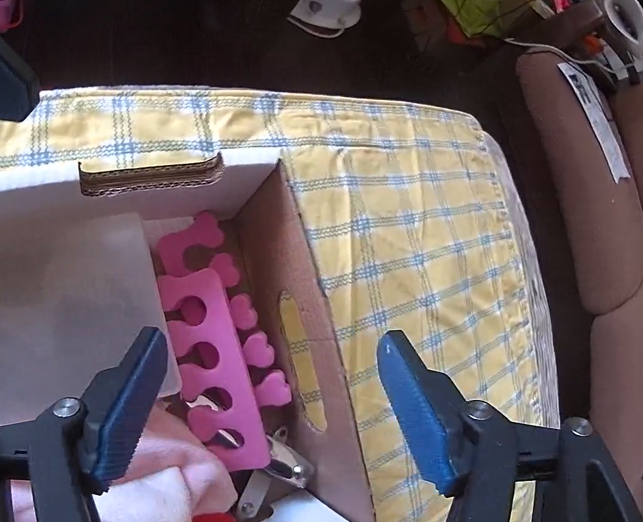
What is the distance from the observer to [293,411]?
17.5cm

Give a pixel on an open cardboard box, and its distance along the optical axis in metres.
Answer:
(272, 256), 0.165 metres

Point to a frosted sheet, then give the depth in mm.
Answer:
(36, 293), 103 mm

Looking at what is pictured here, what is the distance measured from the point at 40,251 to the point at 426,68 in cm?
115.4

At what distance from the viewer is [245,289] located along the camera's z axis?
0.19m

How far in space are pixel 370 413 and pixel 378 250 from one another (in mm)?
101

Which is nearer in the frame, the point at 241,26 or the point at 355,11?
the point at 241,26

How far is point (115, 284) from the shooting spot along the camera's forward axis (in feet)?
0.39

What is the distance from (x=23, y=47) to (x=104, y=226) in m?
0.70

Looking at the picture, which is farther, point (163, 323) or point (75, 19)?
point (75, 19)

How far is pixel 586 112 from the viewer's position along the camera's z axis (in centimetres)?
63.1

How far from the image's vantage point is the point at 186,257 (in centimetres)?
16.5

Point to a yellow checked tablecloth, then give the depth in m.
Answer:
[405,226], 0.256 m

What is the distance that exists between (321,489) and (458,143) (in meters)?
0.29

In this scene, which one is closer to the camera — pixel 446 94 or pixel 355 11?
pixel 355 11

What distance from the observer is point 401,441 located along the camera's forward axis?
8.68 inches

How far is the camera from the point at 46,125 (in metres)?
0.15

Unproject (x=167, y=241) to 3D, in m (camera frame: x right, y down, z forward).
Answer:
(-0.069, -0.008, 0.161)

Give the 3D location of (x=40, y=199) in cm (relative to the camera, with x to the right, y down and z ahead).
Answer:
(-9.3, -2.0, 10.0)

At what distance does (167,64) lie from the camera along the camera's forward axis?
0.61 metres

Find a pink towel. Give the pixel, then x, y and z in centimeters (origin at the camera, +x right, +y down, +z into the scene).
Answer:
[159, 492], at (-5.3, 8.3, 10.5)
